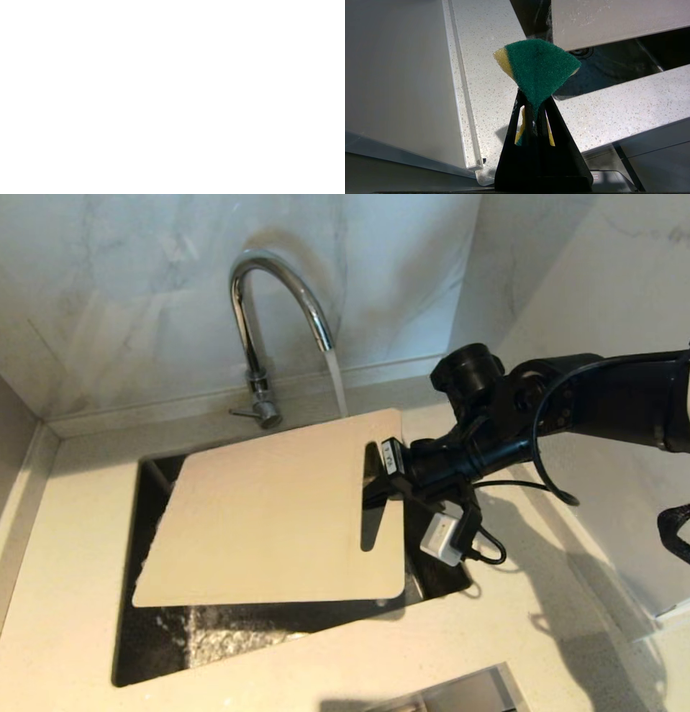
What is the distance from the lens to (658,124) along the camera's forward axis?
0.30 meters

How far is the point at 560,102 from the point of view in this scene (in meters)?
0.33
